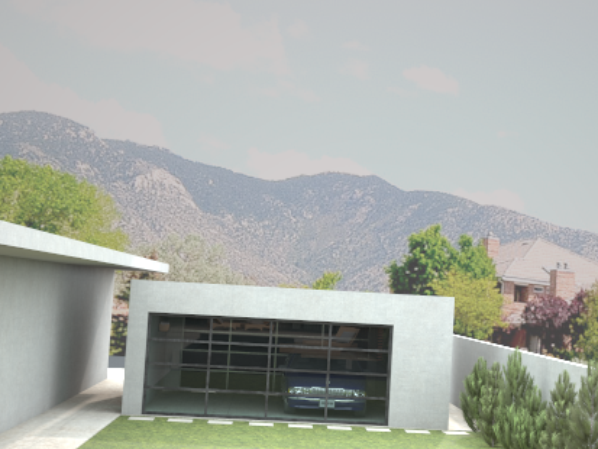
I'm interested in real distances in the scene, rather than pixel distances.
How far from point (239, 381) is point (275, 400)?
85 centimetres

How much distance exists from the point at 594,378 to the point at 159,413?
12.1 m

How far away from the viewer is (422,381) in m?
27.0

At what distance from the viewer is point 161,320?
1065 inches

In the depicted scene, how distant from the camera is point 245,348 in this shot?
88.8 feet

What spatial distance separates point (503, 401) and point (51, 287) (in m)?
9.57

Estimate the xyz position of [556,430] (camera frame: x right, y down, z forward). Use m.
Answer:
(3.82, 3.05, 18.85)

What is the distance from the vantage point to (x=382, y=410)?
88.7 feet

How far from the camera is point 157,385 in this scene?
27.0 m

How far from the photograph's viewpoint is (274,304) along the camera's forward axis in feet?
88.4

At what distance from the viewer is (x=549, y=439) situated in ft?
62.3

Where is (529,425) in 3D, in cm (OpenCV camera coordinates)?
(372, 324, 2059)

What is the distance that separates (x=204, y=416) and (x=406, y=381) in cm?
426

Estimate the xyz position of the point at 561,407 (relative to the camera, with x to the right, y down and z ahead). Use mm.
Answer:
(3868, 2701, 18775)

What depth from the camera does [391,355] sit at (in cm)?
2705

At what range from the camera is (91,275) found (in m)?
32.0

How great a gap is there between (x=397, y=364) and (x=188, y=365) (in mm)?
4358

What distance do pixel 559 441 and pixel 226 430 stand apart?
770cm
